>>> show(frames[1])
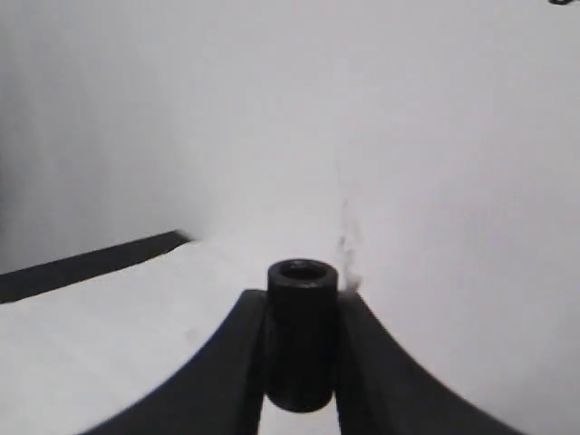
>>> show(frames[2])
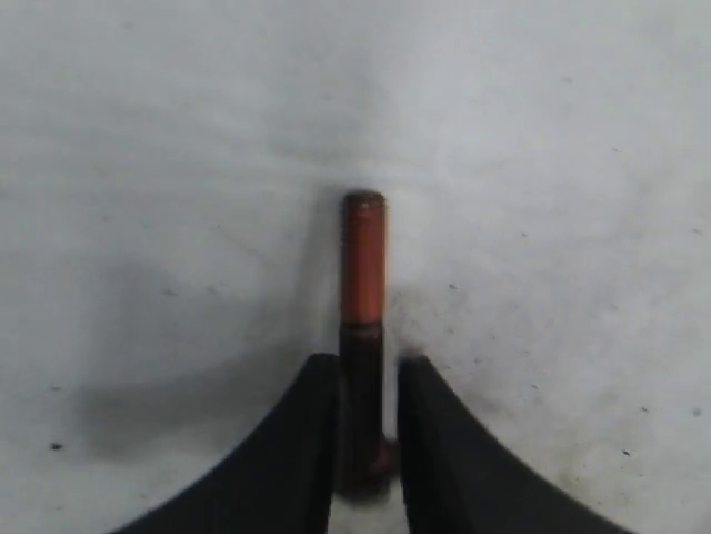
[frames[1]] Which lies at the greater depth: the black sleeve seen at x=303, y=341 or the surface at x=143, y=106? the surface at x=143, y=106
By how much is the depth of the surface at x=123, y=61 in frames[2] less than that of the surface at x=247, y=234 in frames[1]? 67.1cm
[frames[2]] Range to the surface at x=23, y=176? approximately 9.3cm
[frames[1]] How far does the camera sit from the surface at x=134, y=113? approximately 84.0cm
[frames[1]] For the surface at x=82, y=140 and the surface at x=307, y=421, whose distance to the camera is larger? the surface at x=82, y=140
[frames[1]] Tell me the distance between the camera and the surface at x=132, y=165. approximately 87.3cm
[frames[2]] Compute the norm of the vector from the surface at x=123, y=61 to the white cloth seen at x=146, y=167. approximately 1.8cm
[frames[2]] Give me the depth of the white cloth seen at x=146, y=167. approximately 9.7cm
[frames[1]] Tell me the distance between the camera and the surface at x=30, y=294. approximately 64.9cm
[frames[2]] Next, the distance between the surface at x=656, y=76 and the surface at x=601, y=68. approximately 1.3cm
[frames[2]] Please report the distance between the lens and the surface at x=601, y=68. approximately 10.9cm
